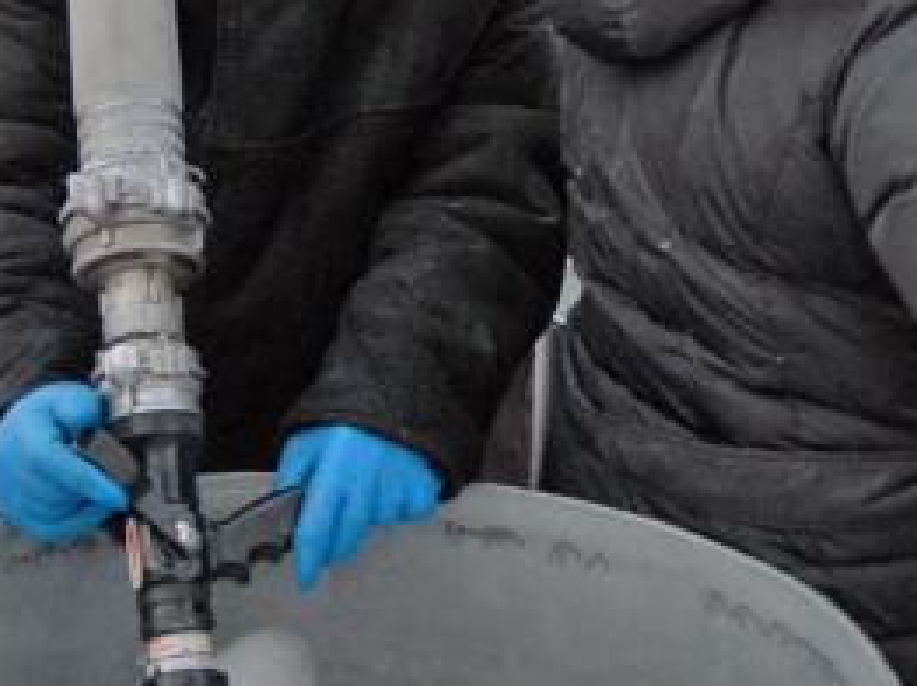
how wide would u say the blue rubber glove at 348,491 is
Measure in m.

0.100 m.

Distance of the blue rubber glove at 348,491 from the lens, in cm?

261.9 cm.

